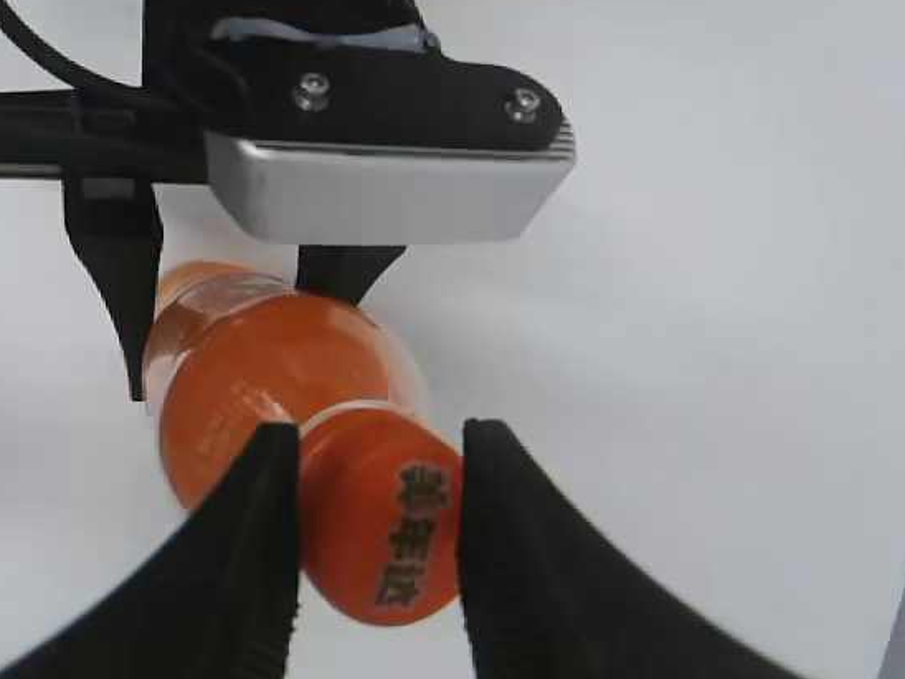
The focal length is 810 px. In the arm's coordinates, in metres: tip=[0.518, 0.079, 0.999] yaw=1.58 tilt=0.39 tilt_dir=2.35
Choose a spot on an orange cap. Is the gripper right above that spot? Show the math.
Orange cap: at (392, 529)
Spot straight below the gripper: (384, 489)
Gap right in the image ≈ -0.002 m
Gap up in the image ≈ -0.003 m
Image right, in the arm's axes = (cos(yaw), sin(yaw)) = (cos(1.58), sin(1.58)) = (-0.009, 1.000)
Image up, in the arm's axes = (-sin(yaw), cos(yaw)) = (-1.000, -0.009)
Move = gap right · image right + gap up · image up = -0.002 · (-0.009, 1.000) + (-0.003) · (-1.000, -0.009) = (0.003, -0.002) m
Target = tip + move = (0.518, 0.079) + (0.003, -0.002) = (0.521, 0.077) m
Distance to move = √(0.003² + (-0.002)²) = 0.004 m
Lined up (within 0.02 m)? 0.004 < 0.02, so yes
